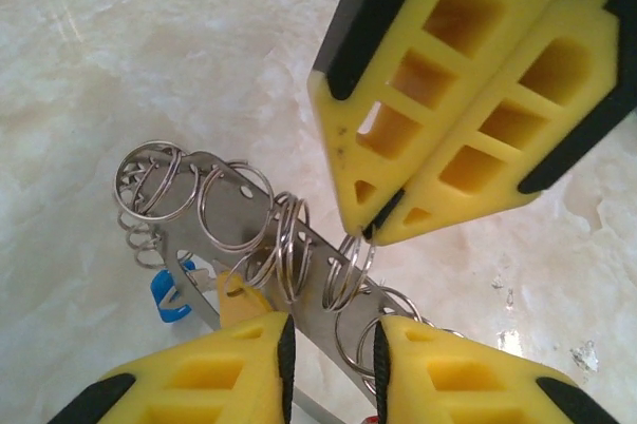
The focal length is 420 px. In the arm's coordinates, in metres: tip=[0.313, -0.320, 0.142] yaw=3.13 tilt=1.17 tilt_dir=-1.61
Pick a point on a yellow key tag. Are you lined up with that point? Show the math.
Yellow key tag: at (242, 297)
Going straight down, the gripper lands at: (329, 364)
Error right in the image ≈ -0.024 m
Error up in the image ≈ 0.017 m
Image right, in the arm's axes = (cos(yaw), sin(yaw)) = (cos(3.13), sin(3.13)) = (-1.000, 0.012)
Image up, in the arm's axes = (-sin(yaw), cos(yaw)) = (-0.012, -1.000)
Move = error right · image right + error up · image up = -0.024 · (-1.000, 0.012) + 0.017 · (-0.012, -1.000) = (0.024, -0.017) m
New position = tip + move = (0.313, -0.320) + (0.024, -0.017) = (0.337, -0.337) m
Length of the move = √(0.024² + (-0.017)²) = 0.029 m
Lined up (within 0.02 m)? 0.029 ≥ 0.02, so no
